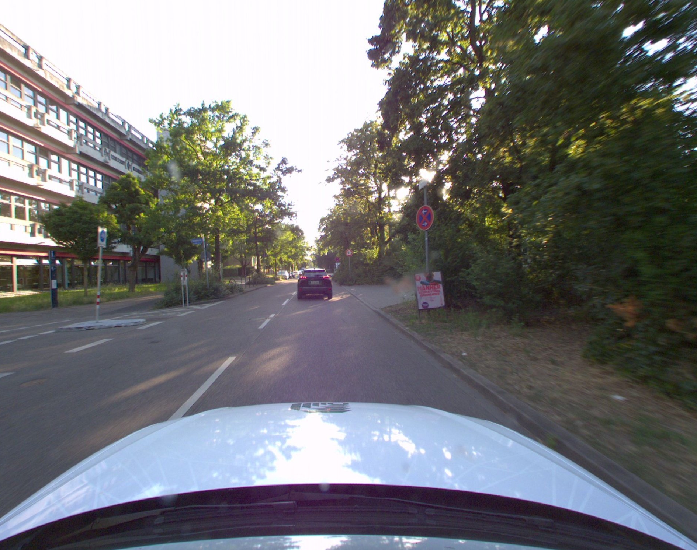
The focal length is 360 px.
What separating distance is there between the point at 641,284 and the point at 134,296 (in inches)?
948

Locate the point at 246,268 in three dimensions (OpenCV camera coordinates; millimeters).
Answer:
(-22910, -1471, 76797)

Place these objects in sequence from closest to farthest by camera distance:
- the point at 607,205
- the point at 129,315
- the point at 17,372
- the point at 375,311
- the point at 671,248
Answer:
the point at 671,248, the point at 607,205, the point at 17,372, the point at 375,311, the point at 129,315

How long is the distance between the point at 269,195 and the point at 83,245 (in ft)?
34.0

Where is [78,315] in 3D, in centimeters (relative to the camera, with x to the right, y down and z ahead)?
(-1168, 174, 1434)

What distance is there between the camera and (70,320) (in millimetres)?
13333

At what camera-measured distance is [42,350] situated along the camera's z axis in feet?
24.3

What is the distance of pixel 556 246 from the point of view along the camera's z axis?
24.9ft

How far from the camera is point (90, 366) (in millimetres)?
5939

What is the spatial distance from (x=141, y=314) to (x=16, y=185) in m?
19.0

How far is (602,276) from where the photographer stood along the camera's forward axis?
4.90 metres

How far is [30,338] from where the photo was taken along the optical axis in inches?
351

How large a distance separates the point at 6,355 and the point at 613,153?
10986mm

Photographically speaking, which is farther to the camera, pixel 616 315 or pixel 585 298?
pixel 585 298

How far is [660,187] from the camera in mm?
4300

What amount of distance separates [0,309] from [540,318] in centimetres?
2239

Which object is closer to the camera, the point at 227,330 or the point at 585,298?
the point at 585,298

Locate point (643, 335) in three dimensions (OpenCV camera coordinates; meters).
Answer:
(3.13, 0.63, 4.19)

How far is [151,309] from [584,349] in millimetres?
15998

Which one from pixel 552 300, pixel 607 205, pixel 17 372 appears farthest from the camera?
pixel 552 300

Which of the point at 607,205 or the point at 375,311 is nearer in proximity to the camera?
the point at 607,205

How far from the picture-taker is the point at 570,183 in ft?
13.7

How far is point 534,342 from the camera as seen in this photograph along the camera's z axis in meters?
6.22
